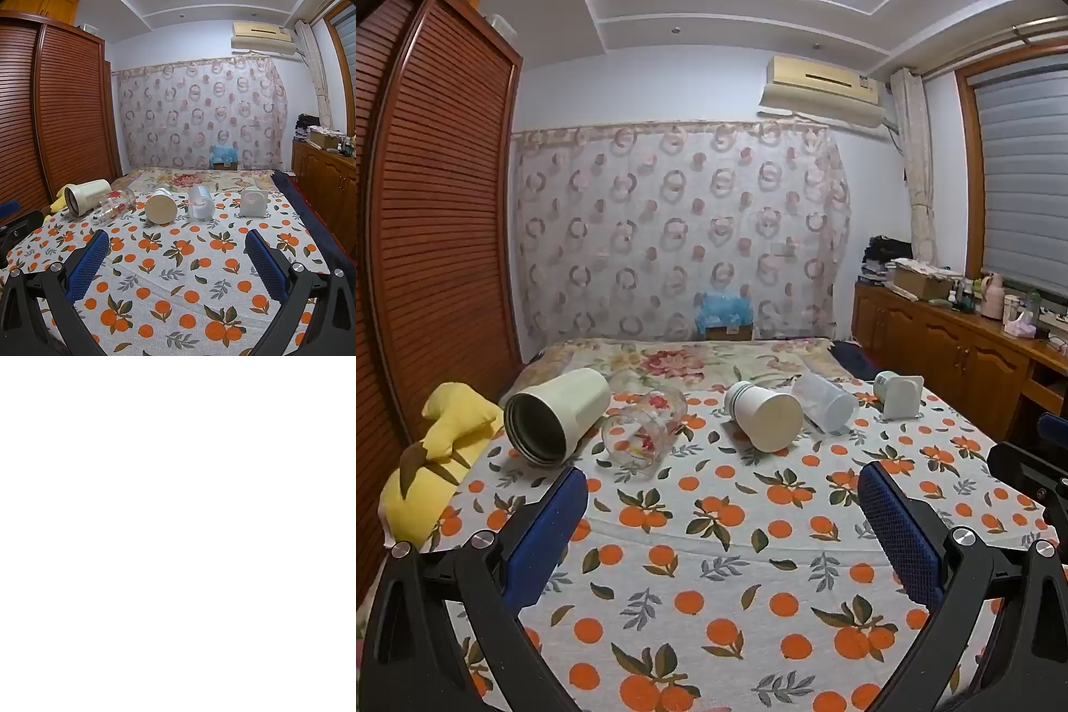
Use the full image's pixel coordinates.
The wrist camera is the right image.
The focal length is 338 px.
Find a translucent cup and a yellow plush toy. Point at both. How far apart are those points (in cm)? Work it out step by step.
Translucent cup: at (823, 403), depth ≈ 39.7 cm
Yellow plush toy: at (440, 461), depth ≈ 41.1 cm
Gap across the image ≈ 62.0 cm
Depth gap = 41.1 − 39.7 = 1.4 cm
Straight-line distance = √(gap across the image² + depth gap²) = √(62.0² + 1.4²) = 62.0 cm
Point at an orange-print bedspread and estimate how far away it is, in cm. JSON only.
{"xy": [725, 575], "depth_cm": 22.5}
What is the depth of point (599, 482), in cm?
32.1
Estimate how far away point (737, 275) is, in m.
2.22
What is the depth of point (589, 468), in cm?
34.1
